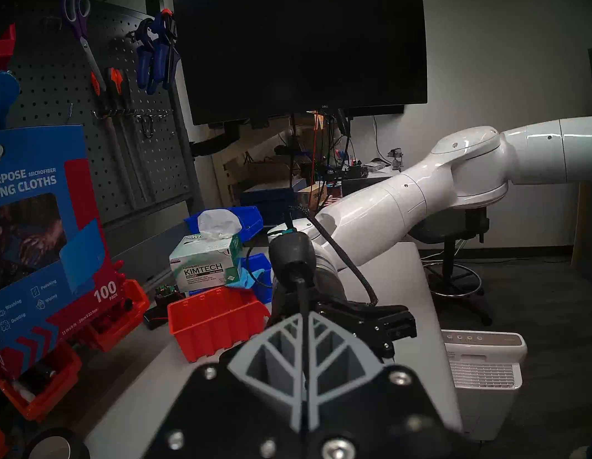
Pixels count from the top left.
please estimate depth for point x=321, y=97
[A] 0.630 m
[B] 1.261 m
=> A
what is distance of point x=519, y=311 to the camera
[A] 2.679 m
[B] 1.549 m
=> B
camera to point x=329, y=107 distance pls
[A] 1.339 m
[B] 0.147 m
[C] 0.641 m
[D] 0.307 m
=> C
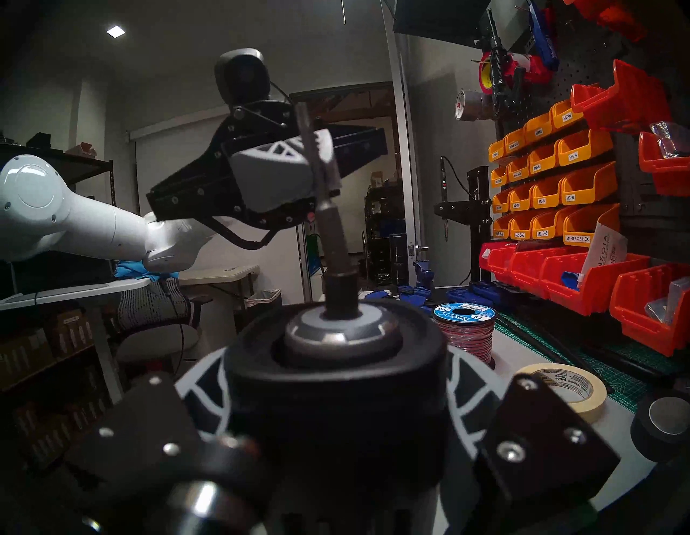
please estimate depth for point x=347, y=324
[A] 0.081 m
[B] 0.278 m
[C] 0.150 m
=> A
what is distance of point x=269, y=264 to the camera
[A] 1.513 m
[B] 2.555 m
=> B
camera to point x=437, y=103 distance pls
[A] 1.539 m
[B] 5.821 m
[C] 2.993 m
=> A
